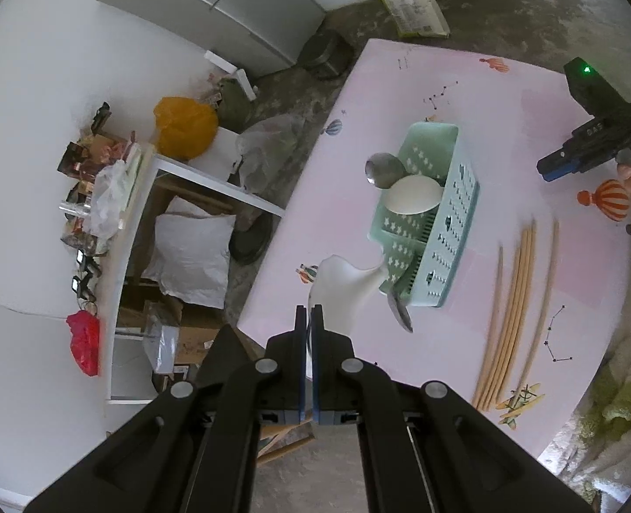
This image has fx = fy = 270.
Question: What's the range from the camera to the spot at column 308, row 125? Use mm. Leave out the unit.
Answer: 1290

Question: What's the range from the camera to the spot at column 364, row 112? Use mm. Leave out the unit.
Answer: 470

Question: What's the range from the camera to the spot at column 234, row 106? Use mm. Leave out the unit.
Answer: 1556

